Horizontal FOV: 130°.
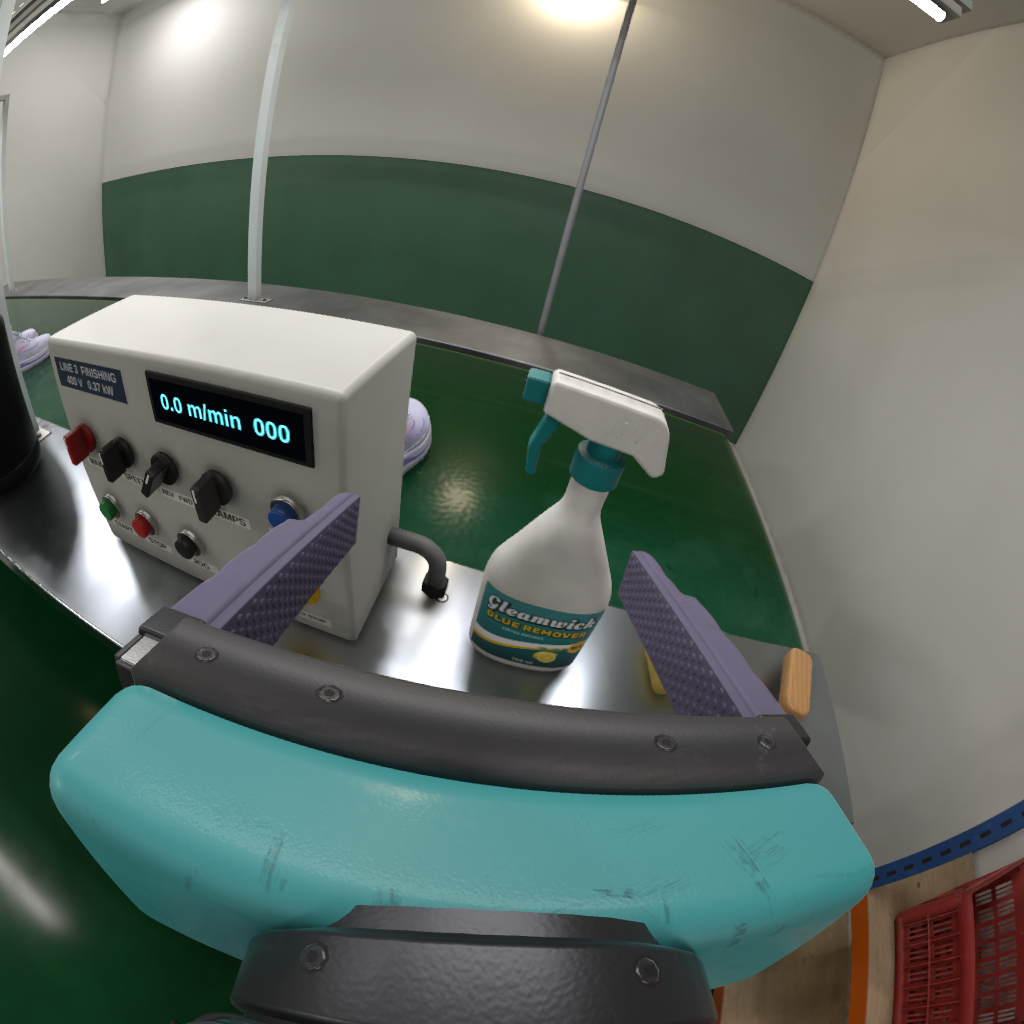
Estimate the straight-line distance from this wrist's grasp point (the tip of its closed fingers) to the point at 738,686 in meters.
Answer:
0.127

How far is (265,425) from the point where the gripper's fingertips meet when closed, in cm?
16.0

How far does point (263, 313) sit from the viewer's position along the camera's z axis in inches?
11.74

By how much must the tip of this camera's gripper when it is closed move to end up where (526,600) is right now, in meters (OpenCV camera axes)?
(0.020, 0.051, 0.132)

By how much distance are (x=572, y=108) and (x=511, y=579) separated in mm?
2308

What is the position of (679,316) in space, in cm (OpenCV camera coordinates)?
(87.7, -102.4, 209.6)

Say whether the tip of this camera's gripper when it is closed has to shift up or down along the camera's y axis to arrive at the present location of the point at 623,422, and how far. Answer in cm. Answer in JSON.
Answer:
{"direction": "up", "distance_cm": 6.8}

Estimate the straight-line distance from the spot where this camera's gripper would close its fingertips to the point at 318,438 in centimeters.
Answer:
12.5

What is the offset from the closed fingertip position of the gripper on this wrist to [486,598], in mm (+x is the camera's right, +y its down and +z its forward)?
(-12, 53, 151)

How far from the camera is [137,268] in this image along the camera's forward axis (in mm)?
2253

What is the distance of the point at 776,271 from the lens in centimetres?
181.2

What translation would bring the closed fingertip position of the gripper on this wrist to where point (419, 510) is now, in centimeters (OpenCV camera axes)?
(-10.4, -1.8, 33.5)

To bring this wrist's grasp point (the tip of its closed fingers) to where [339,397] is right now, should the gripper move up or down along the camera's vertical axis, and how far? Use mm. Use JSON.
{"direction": "up", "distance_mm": 78}

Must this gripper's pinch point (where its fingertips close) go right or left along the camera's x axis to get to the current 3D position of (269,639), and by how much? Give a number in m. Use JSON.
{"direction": "left", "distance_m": 0.063}

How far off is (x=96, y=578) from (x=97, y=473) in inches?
4.68

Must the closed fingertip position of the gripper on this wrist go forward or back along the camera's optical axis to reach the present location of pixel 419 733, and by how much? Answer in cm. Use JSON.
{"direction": "back", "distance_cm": 14.5}

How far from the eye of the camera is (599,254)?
1.978m

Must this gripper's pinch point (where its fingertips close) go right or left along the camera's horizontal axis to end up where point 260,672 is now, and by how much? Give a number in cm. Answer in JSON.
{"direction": "left", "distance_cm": 3.4}

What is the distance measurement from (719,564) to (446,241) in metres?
2.185

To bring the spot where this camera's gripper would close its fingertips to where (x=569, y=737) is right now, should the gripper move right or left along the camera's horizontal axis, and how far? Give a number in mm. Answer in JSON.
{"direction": "right", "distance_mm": 18}
